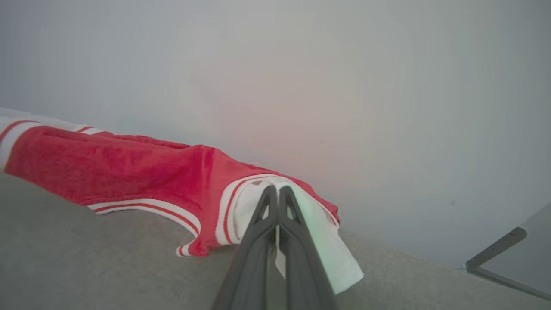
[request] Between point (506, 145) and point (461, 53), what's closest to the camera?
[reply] point (461, 53)
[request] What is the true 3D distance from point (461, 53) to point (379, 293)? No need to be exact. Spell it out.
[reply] two hundred eighty-eight millimetres
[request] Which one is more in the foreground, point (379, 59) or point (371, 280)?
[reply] point (371, 280)
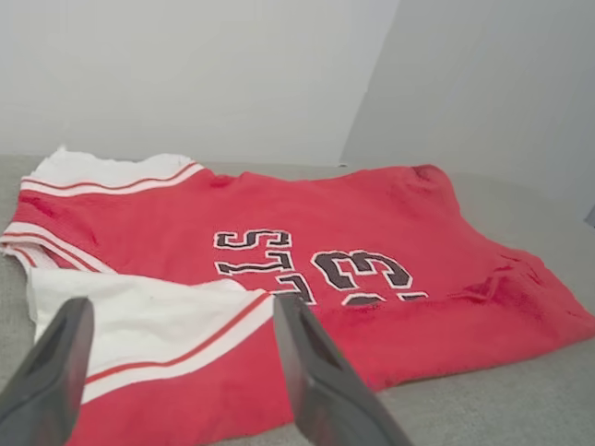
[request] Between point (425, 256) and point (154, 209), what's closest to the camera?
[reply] point (154, 209)
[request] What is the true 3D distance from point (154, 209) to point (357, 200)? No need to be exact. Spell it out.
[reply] two hundred fifteen millimetres
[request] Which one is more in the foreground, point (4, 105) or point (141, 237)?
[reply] point (141, 237)
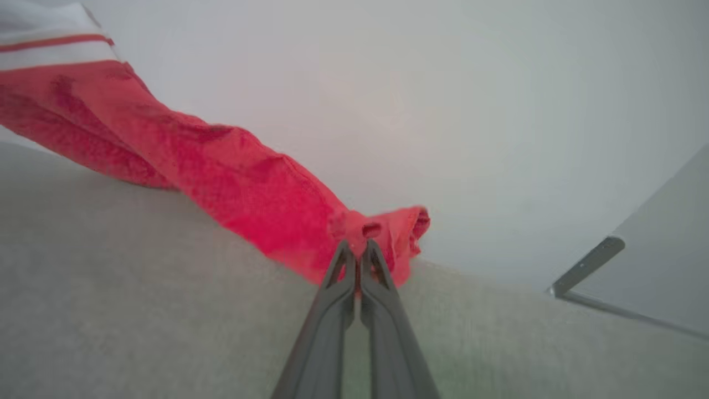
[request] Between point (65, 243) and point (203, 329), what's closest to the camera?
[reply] point (203, 329)
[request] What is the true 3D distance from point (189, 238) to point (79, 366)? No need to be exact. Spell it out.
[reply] one hundred thirteen millimetres
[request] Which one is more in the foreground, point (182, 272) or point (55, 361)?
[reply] point (55, 361)
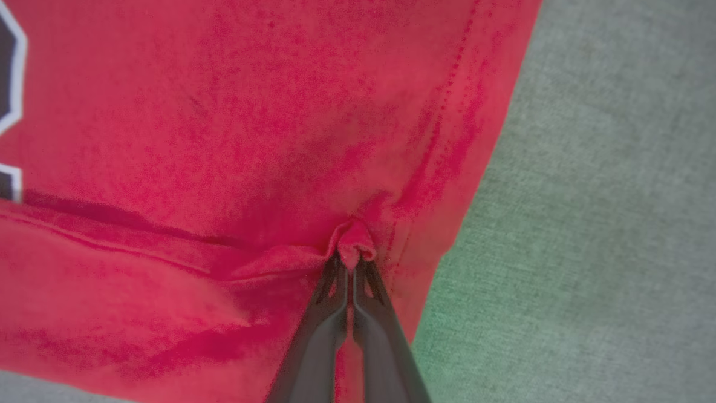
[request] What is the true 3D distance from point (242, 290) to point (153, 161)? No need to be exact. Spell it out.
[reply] forty-seven millimetres
